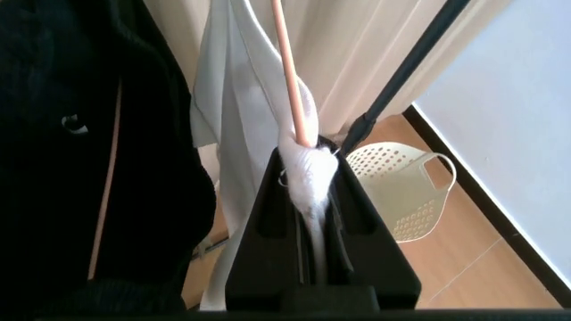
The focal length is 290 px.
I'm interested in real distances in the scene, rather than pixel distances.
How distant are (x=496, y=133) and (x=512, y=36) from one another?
1.250 ft

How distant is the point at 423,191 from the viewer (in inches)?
43.44

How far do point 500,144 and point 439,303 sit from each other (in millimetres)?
699

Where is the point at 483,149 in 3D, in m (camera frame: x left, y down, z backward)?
(-0.886, -0.047, -1.256)

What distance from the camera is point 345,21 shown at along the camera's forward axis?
554 mm

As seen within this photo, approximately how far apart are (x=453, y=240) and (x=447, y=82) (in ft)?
2.315

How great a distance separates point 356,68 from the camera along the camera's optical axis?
75.1 centimetres

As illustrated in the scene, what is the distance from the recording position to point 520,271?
122.5 centimetres

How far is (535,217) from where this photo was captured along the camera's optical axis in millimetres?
1159

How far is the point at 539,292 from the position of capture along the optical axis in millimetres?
1193

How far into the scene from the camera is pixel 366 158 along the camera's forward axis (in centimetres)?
113.9

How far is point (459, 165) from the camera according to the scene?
1.383 m

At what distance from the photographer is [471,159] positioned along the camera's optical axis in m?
1.323

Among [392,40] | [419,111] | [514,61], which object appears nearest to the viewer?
[392,40]

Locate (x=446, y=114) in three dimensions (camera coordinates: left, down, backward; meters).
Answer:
(-0.779, -0.216, -1.355)

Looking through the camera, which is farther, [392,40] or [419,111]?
[419,111]

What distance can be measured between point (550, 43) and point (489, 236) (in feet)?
2.682

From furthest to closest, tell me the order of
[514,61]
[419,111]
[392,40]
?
1. [419,111]
2. [514,61]
3. [392,40]

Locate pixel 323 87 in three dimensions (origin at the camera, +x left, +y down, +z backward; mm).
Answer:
(-108, -190, -757)

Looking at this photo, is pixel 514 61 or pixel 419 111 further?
pixel 419 111

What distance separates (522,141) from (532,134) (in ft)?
0.151

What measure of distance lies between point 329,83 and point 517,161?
3.085 ft

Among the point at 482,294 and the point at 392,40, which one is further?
the point at 482,294
